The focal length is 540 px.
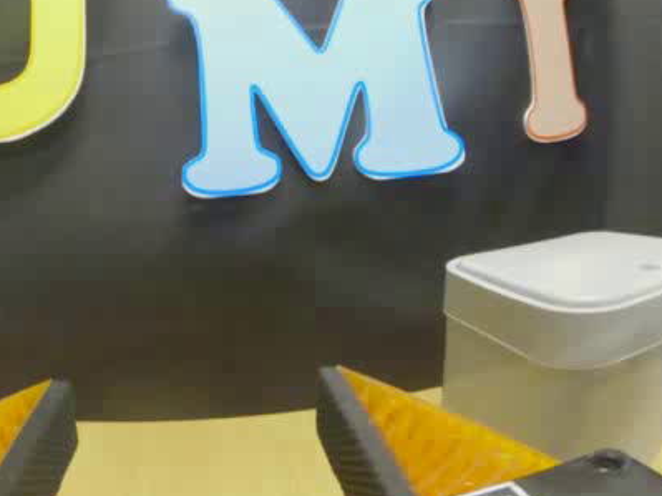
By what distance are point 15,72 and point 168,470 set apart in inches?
24.51

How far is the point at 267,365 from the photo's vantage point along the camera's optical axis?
0.74 meters

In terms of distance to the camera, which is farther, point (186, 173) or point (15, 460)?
point (186, 173)

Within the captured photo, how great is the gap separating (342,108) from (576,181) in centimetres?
45.9

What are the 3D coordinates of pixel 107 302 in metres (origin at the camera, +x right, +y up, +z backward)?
(-0.288, -0.090, -0.654)

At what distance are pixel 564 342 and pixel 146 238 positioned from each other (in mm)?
514

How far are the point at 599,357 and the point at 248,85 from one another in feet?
1.78

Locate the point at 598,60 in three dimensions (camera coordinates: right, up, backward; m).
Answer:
(0.521, 0.347, -0.845)

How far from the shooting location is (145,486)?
55.5 cm

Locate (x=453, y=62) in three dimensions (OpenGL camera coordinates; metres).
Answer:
(0.199, 0.302, -0.746)

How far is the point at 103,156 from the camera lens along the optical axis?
617 mm

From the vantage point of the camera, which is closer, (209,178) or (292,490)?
(292,490)

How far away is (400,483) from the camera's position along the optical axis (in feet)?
0.32

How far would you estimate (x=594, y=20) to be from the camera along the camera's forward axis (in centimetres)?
83.5

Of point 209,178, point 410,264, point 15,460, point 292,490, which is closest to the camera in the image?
point 15,460

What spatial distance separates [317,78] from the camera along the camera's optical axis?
67.7 centimetres

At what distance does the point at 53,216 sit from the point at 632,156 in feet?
3.29

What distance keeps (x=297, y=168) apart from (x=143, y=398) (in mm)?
425

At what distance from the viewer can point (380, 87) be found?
0.71m

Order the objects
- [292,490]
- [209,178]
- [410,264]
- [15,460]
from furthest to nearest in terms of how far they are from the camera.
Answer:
1. [410,264]
2. [209,178]
3. [292,490]
4. [15,460]

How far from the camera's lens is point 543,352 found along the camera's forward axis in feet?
1.20

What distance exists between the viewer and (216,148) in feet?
2.14
